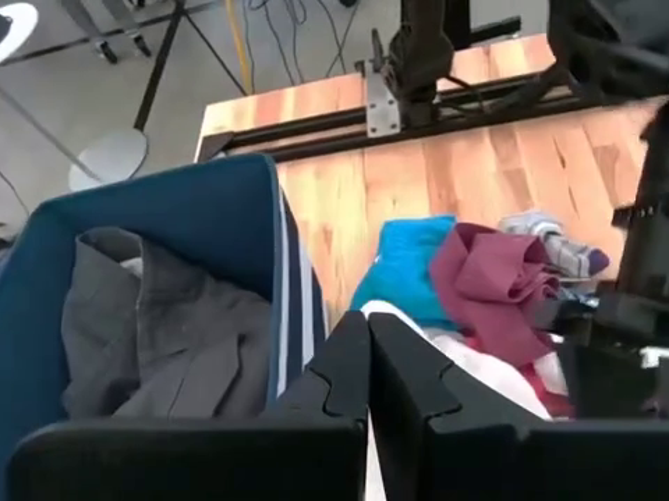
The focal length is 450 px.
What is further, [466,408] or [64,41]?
[64,41]

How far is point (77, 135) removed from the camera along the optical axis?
2.371 metres

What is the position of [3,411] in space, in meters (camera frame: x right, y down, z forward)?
(-0.291, 0.142, 0.387)

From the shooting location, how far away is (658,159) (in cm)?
22.3

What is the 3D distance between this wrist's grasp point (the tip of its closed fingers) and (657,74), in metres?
0.191

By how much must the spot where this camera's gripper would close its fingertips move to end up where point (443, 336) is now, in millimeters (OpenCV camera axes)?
(109, 72, 379)

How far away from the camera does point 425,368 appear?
74 millimetres

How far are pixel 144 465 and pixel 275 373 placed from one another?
0.916 ft

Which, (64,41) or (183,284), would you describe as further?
(64,41)

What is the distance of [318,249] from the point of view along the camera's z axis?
2.127 ft

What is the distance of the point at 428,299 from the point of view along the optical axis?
51.0 cm

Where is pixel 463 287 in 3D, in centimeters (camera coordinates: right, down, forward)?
(13.9, 4.0, 49.1)

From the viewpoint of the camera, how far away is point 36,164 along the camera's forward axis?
7.437 feet

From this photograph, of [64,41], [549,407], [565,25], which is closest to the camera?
[565,25]

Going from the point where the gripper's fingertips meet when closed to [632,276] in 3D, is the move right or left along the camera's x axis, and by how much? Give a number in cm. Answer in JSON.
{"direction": "right", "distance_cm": 13.6}

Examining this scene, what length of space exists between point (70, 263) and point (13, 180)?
2269 millimetres

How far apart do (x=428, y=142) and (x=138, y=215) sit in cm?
44.0

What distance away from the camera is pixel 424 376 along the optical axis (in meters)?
0.071

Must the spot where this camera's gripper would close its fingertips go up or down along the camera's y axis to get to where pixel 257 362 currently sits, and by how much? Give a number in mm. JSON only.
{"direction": "down", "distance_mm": 74}

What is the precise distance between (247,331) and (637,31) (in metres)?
0.365

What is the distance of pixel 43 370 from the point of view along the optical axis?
427mm

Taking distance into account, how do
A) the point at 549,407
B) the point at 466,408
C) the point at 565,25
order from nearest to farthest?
1. the point at 466,408
2. the point at 565,25
3. the point at 549,407

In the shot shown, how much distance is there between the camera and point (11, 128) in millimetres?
2521

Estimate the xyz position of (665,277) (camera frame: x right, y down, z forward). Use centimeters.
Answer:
(14.9, 1.2, 20.4)

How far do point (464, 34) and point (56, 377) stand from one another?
88.2 cm

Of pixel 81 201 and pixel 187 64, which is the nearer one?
pixel 81 201

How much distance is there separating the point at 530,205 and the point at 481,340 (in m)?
0.229
